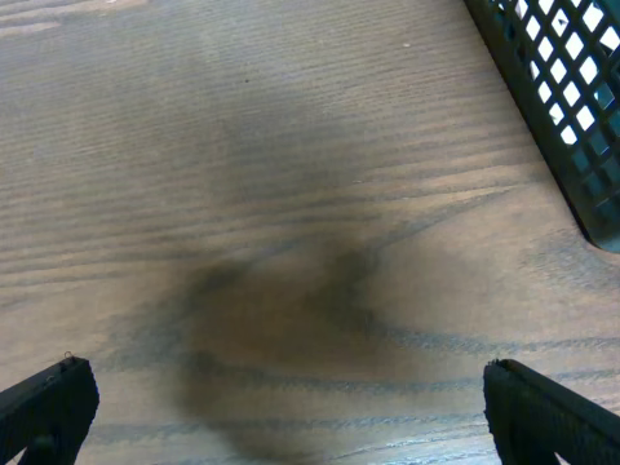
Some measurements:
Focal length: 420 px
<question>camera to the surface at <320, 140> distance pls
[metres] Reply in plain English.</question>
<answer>The estimated depth of the surface at <320, 140> from the camera is 0.23 metres.</answer>
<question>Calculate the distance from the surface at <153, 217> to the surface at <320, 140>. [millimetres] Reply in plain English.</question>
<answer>The surface at <320, 140> lies at a distance from the surface at <153, 217> of about 98 millimetres.</answer>
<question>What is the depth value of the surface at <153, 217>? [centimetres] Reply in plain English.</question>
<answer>Looking through the camera, the surface at <153, 217> is about 22 centimetres away.</answer>
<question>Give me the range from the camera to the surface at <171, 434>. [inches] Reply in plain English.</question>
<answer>Relative to the camera, the surface at <171, 434> sits at a depth of 7 inches.</answer>
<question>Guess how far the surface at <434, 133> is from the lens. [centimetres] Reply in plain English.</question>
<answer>The surface at <434, 133> lies at roughly 22 centimetres from the camera.</answer>
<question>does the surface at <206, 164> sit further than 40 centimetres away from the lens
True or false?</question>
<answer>false</answer>
